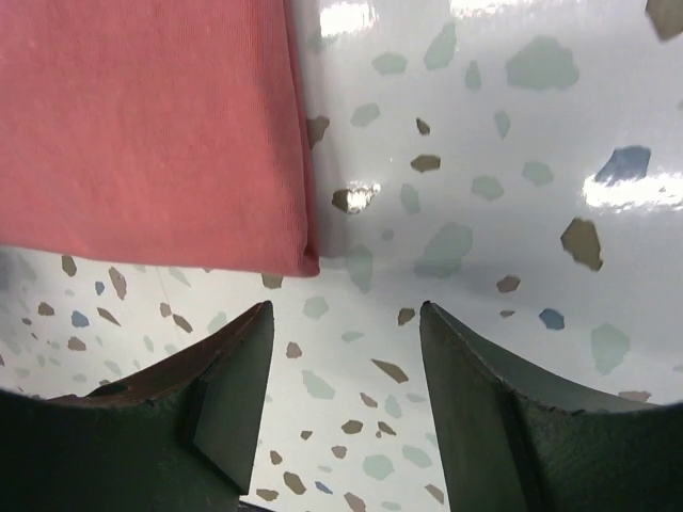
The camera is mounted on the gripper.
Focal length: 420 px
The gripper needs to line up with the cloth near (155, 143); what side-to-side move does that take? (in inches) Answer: Estimate: 2.9 in left.
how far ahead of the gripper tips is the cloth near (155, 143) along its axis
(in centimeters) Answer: 5.7 cm.
